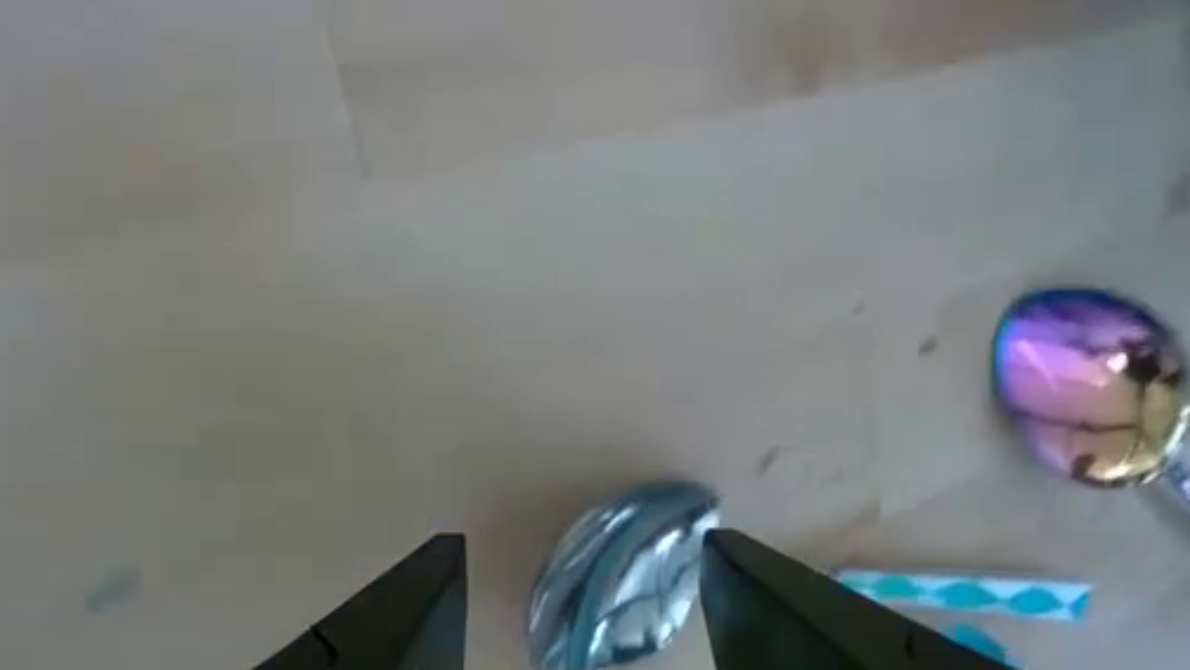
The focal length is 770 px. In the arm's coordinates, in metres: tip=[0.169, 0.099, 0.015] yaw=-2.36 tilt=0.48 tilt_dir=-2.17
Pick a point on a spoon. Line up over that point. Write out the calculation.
Spoon: at (1094, 365)
Where the gripper would land: (501, 500)
Gap right in the picture ≈ 0.141 m
Gap up in the picture ≈ 0.014 m
Picture right, in the arm's axes = (cos(yaw), sin(yaw)) = (cos(-2.36), sin(-2.36)) = (-0.710, -0.704)
Picture up, in the arm's axes = (-sin(yaw), cos(yaw)) = (0.704, -0.710)
Move = gap right × picture right + gap up × picture up = 0.141 × (-0.710, -0.704) + 0.014 × (0.704, -0.710) = (-0.090, -0.109) m
Target = tip + move = (0.169, 0.099) + (-0.090, -0.109) = (0.079, -0.010) m
Distance to move = √((-0.090)² + (-0.109)²) = 0.141 m
Lined up before moving (within 0.02 m)? 0.141 ≥ 0.02, so no
